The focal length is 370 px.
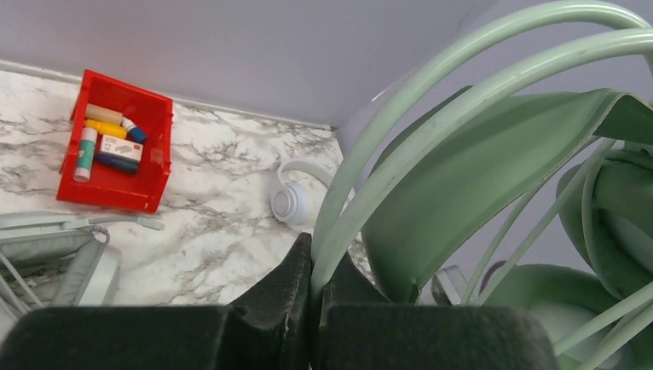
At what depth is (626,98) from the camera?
0.321 feet

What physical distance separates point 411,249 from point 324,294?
3.3cm

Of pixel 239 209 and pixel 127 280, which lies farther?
pixel 239 209

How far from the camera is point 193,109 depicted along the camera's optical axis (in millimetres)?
719

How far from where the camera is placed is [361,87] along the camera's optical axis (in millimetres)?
860

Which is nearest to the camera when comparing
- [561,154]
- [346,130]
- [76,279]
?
[561,154]

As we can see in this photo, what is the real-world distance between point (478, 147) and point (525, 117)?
1.5cm

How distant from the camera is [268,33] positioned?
2.068ft

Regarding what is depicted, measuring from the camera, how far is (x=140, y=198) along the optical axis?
529 mm

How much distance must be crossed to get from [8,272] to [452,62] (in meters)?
0.46

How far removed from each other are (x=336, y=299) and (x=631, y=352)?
0.629 ft

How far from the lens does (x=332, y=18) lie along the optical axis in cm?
63.7

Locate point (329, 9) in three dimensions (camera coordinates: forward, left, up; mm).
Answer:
(619, -5, 291)

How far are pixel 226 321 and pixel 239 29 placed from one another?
0.64 metres

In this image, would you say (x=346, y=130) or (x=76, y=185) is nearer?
(x=76, y=185)

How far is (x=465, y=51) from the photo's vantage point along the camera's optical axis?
9.6 centimetres

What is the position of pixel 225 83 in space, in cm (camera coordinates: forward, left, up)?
(71.5, 19.2, 19.4)

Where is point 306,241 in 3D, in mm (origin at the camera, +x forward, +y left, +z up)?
(129, 7, -20)

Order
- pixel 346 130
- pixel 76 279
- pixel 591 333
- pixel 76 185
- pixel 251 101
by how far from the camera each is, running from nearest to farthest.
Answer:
pixel 591 333 → pixel 76 279 → pixel 76 185 → pixel 251 101 → pixel 346 130

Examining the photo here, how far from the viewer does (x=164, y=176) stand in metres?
0.53

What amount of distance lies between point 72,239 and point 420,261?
0.44 metres

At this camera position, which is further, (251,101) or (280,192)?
(251,101)

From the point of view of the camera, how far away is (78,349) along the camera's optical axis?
32 mm
